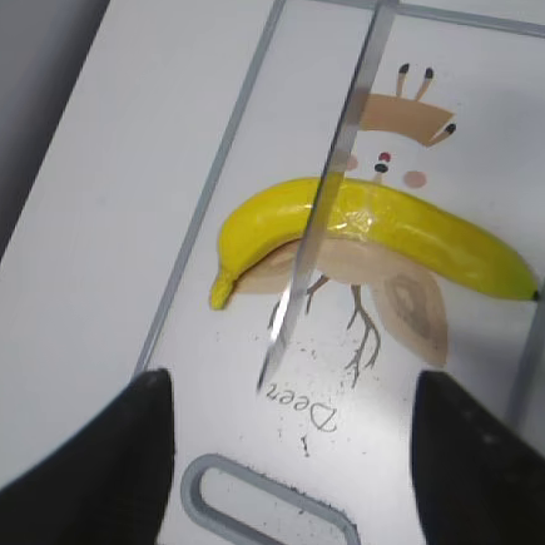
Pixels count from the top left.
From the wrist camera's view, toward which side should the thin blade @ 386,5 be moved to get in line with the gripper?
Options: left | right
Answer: left
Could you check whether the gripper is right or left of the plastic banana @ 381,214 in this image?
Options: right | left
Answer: left
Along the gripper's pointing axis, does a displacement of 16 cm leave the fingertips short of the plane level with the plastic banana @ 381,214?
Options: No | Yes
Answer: Yes
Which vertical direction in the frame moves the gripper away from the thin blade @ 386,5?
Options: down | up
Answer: down
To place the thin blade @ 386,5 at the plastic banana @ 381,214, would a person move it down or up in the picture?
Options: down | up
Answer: down
